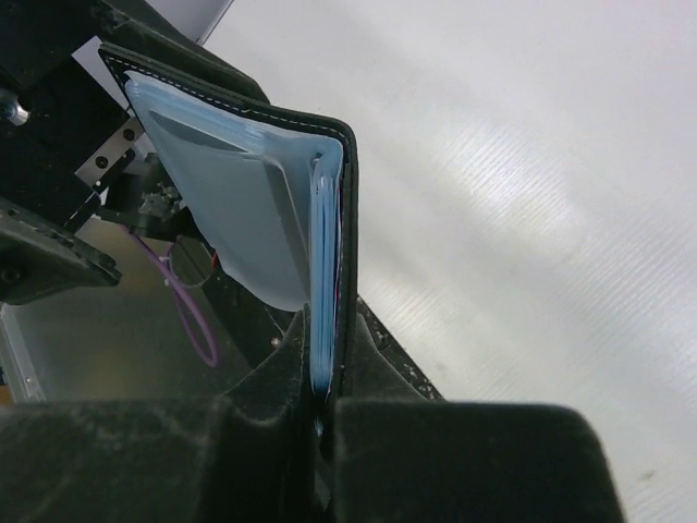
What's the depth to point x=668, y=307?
322mm.
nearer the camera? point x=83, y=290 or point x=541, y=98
Closer: point x=541, y=98
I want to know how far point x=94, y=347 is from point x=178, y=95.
Looks like 666mm.
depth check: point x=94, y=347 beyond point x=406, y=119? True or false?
true
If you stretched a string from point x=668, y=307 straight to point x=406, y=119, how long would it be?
288mm or so.
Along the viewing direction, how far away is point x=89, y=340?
Roughly 664mm from the viewpoint.
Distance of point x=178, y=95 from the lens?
It's roughly 117mm from the lens.
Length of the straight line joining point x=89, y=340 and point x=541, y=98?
Roughly 700mm in a straight line.
